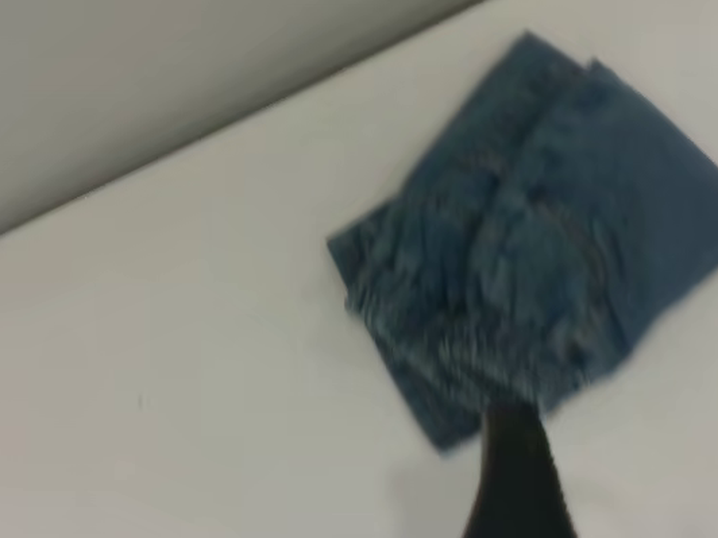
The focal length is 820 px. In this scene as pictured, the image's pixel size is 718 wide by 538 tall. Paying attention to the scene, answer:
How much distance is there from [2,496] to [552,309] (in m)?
0.377

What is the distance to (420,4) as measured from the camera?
623 mm

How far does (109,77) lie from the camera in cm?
55.5

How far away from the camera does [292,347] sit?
1.827ft

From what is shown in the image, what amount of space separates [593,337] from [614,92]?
0.536ft

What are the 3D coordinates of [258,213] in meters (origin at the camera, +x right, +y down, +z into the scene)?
(-0.072, -0.040, 0.596)

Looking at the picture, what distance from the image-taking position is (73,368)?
58.0 centimetres

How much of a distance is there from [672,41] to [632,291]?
18.5cm

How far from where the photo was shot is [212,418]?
0.549 meters

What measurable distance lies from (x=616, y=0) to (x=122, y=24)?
0.330 m

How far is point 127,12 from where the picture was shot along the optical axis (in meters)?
0.508

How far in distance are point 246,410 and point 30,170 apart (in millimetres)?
240

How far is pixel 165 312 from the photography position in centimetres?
58.4

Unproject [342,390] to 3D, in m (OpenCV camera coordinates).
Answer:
(-0.011, 0.079, 0.539)

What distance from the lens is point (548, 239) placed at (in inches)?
19.93

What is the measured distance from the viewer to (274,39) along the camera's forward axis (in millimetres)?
589

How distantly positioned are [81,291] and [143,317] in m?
0.054

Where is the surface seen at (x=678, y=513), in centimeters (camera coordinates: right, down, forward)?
(18.1, 13.9, 46.7)
